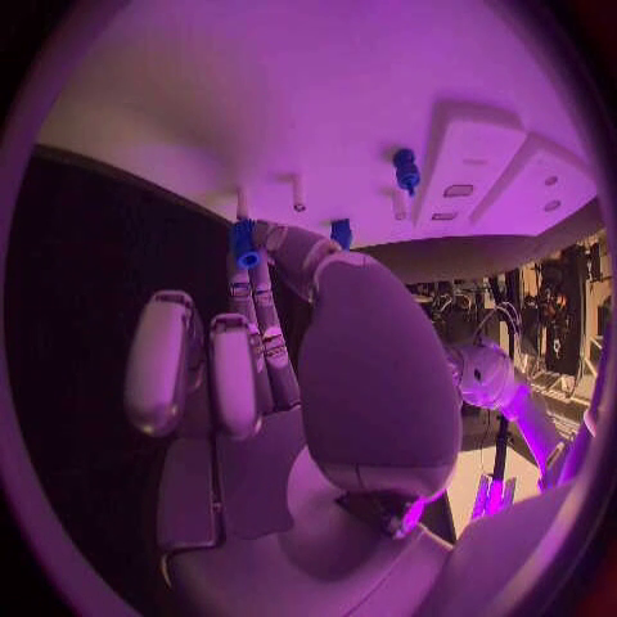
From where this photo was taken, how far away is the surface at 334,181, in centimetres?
Approximately 10.4 centimetres.
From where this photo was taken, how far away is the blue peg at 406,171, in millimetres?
Approximately 74 millimetres.
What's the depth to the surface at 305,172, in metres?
Approximately 0.095 metres.
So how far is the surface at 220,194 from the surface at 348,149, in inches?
Approximately 3.5 inches.
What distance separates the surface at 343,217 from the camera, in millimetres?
Approximately 149 millimetres.
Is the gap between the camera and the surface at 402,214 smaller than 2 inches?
No.
